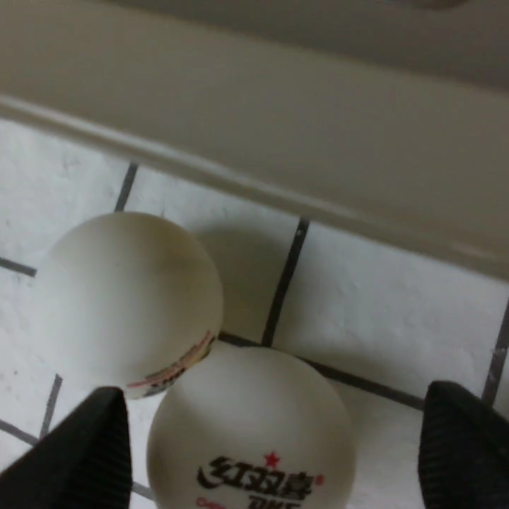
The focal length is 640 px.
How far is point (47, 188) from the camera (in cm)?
17.3
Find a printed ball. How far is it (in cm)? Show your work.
Position in the image: (252, 449)
Opposite edges: (151, 426), (351, 426)
Size in the image = 351 − 151 = 200 px
Physical size ≈ 3.7 cm
Distance from the camera = focal length × physical size / size in the image = 640 × 3.7 / 200 = 11.8 cm
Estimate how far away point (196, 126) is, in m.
0.064
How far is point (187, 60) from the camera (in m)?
0.065
